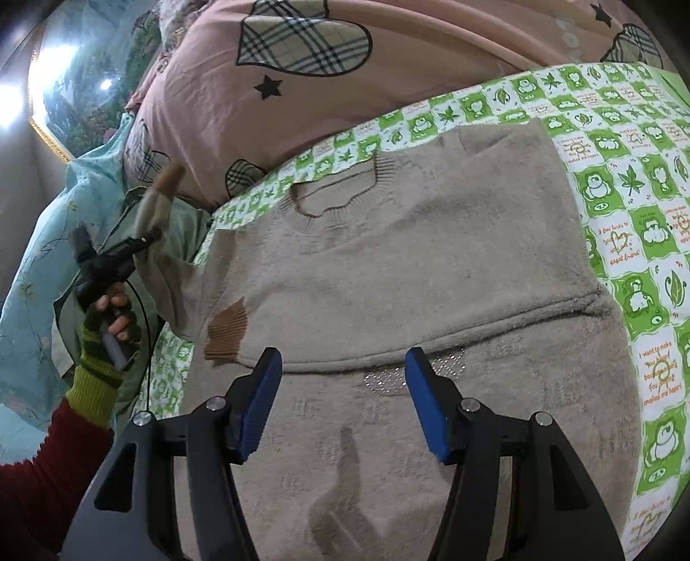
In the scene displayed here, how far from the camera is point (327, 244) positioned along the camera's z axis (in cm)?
29.2

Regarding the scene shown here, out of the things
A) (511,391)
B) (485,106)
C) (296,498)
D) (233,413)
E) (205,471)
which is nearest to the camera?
(205,471)

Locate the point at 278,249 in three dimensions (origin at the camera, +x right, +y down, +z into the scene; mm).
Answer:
(-84, -48, 344)

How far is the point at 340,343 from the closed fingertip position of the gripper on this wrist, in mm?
86

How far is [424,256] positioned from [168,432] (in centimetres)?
20.0

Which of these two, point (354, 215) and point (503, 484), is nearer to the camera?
point (503, 484)

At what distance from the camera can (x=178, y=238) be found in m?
0.538

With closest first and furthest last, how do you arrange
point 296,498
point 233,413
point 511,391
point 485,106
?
1. point 233,413
2. point 511,391
3. point 296,498
4. point 485,106

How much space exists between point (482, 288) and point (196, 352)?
376 millimetres

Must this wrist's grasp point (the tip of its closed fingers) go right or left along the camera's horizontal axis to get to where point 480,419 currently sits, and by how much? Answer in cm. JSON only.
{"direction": "right", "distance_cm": 4.1}

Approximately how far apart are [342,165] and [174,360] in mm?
435

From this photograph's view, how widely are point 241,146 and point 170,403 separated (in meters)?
0.467

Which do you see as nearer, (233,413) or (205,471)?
(205,471)

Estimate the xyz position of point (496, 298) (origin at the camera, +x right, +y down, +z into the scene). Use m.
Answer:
(0.101, 0.009, 0.153)

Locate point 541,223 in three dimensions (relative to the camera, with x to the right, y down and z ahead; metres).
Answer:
(0.141, -0.043, 0.145)

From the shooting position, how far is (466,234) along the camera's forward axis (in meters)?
0.186

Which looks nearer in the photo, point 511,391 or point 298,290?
point 511,391

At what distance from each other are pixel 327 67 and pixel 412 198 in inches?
9.56

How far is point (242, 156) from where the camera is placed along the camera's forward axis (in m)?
0.438

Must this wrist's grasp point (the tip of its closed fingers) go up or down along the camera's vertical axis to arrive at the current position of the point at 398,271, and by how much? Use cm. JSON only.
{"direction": "up", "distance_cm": 4.8}

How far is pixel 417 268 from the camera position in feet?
0.671

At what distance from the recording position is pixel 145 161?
479 mm

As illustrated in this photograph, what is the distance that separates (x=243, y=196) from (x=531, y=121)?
50.1cm

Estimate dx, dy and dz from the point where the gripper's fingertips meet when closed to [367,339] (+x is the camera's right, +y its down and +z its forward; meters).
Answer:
(0.019, 0.005, 0.071)

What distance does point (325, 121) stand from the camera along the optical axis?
364 mm

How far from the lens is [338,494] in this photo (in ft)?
0.467

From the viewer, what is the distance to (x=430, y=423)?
77 mm
